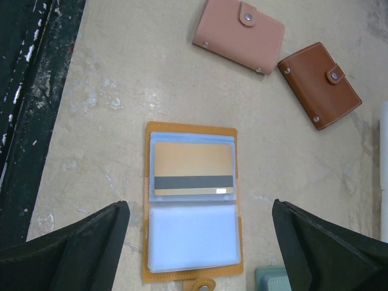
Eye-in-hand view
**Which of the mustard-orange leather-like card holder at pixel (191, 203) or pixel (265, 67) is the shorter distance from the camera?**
mustard-orange leather-like card holder at pixel (191, 203)

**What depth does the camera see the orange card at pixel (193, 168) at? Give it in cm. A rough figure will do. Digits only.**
28

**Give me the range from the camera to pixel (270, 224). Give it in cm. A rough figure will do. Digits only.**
30

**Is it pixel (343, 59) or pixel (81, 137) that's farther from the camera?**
pixel (343, 59)

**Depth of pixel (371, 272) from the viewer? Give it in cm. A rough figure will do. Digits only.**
6

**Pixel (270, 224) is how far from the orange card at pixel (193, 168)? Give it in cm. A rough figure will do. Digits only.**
11

